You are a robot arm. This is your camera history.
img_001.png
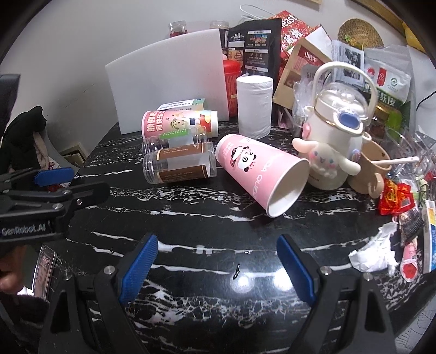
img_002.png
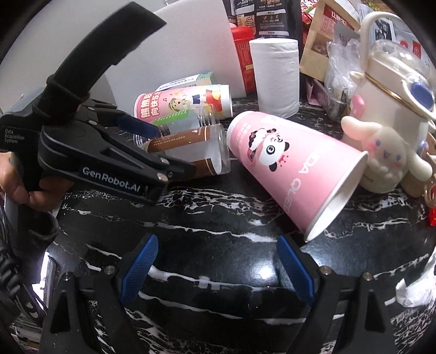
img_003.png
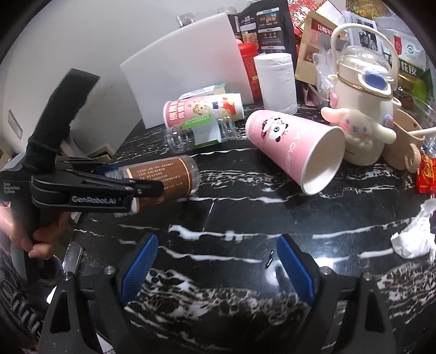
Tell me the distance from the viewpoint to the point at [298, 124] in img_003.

163 mm

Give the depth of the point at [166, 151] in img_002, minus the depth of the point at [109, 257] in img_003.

-56 mm

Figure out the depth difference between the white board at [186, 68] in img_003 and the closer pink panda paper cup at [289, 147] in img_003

171 mm

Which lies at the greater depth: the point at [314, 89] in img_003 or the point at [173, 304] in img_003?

The point at [314, 89] in img_003

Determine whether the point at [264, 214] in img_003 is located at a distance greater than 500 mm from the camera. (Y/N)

N

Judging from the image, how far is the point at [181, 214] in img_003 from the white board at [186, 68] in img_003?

354 mm

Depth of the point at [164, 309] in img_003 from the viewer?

159 mm

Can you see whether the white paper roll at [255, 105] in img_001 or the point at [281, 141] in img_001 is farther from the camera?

The point at [281, 141] in img_001

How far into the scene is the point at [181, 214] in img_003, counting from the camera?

242 mm

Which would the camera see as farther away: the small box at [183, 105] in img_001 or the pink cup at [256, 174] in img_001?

The small box

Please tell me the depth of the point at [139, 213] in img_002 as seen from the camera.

211 mm

